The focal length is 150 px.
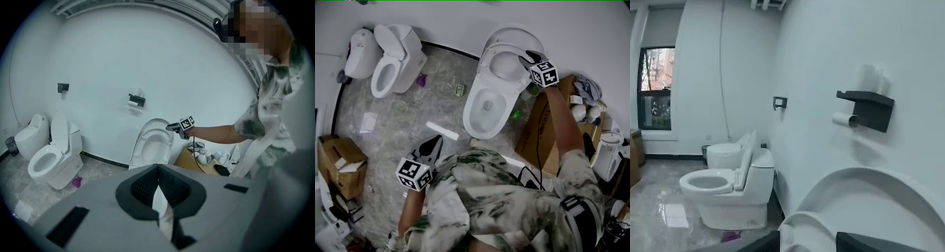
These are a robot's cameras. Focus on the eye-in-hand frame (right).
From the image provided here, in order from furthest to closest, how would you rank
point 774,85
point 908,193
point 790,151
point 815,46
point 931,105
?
point 774,85
point 790,151
point 815,46
point 931,105
point 908,193

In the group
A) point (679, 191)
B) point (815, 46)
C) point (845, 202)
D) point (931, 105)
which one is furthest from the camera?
point (679, 191)

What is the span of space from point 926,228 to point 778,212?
155.9 centimetres

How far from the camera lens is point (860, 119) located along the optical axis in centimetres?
41.5

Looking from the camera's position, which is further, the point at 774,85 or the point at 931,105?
the point at 774,85

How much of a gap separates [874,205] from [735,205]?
117.6 cm

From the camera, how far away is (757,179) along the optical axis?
1.05 metres

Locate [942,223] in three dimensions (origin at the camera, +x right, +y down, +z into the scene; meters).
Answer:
(0.170, 0.098, 0.094)

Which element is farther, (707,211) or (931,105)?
(707,211)

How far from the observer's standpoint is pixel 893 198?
0.538ft

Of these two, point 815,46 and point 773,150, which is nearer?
point 815,46

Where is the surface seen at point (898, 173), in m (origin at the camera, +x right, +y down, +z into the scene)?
(0.299, 0.115, 0.330)

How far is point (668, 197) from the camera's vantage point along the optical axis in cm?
140.1

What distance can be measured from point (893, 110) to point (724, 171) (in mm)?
1357

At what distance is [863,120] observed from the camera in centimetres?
41.3

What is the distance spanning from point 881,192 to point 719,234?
1376 millimetres

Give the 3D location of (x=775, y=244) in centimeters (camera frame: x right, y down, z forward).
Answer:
(-1.0, 7.4, 7.9)

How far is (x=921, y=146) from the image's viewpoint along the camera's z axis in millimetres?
285

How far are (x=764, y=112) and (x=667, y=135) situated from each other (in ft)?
5.60

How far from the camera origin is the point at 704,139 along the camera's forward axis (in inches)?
98.08

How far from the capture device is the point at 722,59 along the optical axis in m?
2.37

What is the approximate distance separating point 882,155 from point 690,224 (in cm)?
157.4

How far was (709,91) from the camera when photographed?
2.40 metres
